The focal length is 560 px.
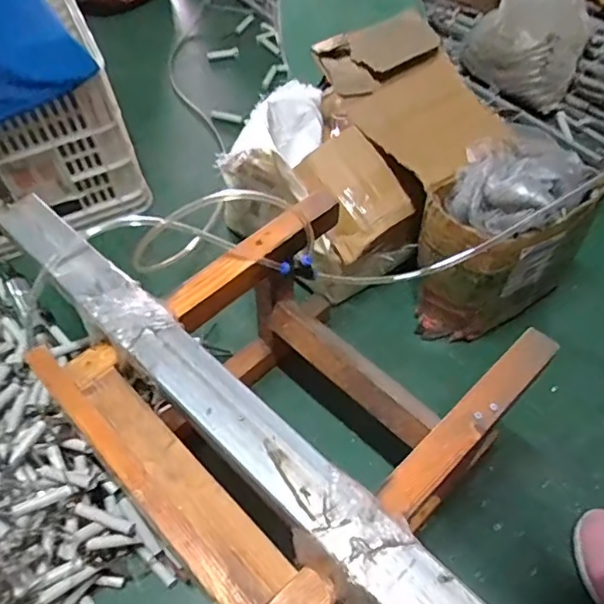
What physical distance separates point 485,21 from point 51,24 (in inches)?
32.05

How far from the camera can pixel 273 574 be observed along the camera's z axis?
1.449ft

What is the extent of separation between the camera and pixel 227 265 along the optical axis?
2.136 feet

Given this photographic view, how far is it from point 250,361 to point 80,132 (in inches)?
19.13

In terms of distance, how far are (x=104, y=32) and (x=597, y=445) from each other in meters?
1.548

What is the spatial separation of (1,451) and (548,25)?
122.2cm

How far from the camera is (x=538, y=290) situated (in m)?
0.929

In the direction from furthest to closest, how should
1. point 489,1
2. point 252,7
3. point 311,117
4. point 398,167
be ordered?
1. point 252,7
2. point 489,1
3. point 311,117
4. point 398,167

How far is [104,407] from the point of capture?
541 mm

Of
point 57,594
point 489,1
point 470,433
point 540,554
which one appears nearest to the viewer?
point 470,433

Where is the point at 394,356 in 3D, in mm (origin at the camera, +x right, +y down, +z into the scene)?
(148, 91, 905)

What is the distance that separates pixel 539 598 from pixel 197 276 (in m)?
0.567

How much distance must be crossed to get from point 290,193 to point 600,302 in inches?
21.59

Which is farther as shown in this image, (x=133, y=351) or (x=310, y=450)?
(x=133, y=351)

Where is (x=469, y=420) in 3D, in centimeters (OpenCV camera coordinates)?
(16.0, 11.5, 53.5)

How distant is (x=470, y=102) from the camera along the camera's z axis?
2.905 ft

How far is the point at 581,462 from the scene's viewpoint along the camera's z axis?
0.752 m

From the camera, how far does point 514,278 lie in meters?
0.793

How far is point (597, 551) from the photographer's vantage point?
65.7 cm

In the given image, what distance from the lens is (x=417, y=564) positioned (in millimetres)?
412

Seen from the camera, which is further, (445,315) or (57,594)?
(445,315)

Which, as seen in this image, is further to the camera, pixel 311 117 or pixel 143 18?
pixel 143 18

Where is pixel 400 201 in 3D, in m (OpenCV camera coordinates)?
(0.146, -0.148, 0.858)
